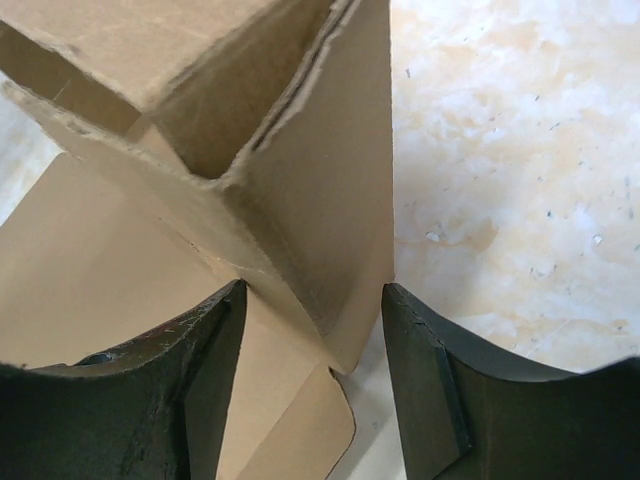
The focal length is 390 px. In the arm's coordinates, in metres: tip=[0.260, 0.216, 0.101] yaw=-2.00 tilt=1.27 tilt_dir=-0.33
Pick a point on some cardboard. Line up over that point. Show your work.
Cardboard: pixel (96, 272)
Going straight down, the gripper lands at: (355, 331)
Gap right in the picture ≈ -0.199 m
Gap up in the picture ≈ 0.052 m
Picture right, in the arm's axes = (cos(yaw), sin(yaw)) = (cos(-2.00), sin(-2.00)) = (-0.416, -0.909)
Picture up, in the arm's axes = (-sin(yaw), cos(yaw)) = (0.909, -0.416)
Move = gap right * picture right + gap up * picture up = -0.199 * (-0.416, -0.909) + 0.052 * (0.909, -0.416) = (0.130, 0.159) m
New position = tip + move = (0.260, 0.216) + (0.130, 0.159) = (0.390, 0.375) m
Length of the move = sqrt(0.130^2 + 0.159^2) = 0.205 m
Lined up before moving (within 0.02 m)? 0.205 >= 0.02, so no
